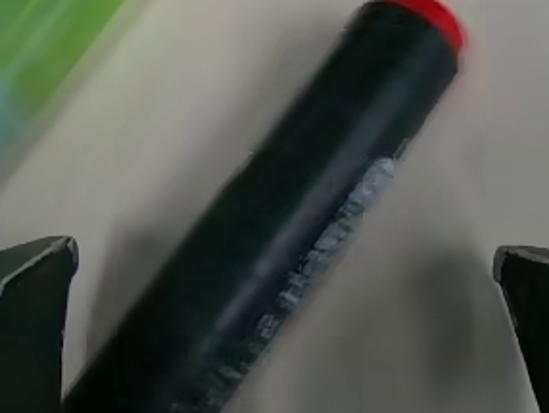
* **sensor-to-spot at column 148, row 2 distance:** 14.4 centimetres
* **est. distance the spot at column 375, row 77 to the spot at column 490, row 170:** 2.8 centimetres
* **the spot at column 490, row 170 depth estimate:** 12.9 centimetres
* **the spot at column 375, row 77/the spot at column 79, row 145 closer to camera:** the spot at column 375, row 77
